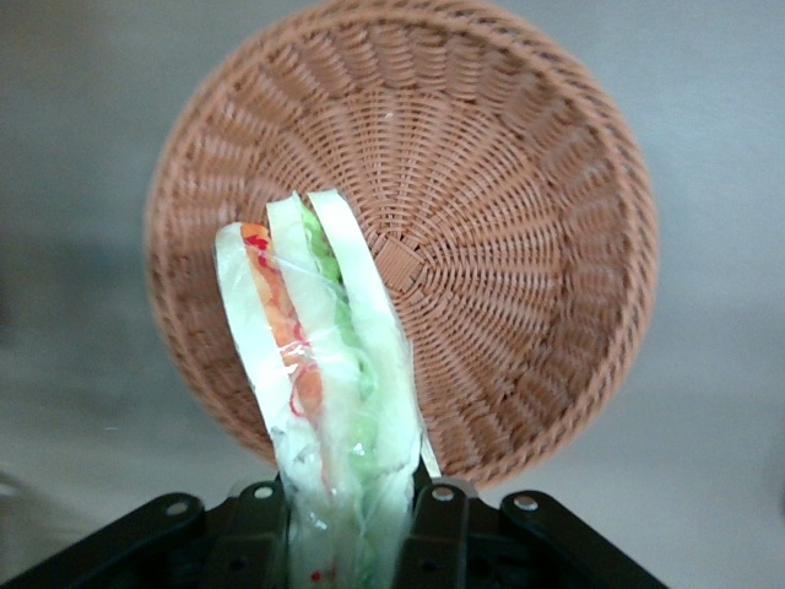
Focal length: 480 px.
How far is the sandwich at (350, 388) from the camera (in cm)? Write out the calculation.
Physical size ≈ 4.5 cm
Edge pixels: (260, 409), (412, 374)
Apparent size = √((412 − 260)² + (409 − 374)²) = 156 px
Distance = focal length × physical size ÷ apparent size = 480 × 4.5 ÷ 156 = 13.8 cm
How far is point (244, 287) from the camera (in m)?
0.151
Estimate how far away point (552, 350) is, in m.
0.306
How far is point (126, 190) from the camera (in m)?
0.327
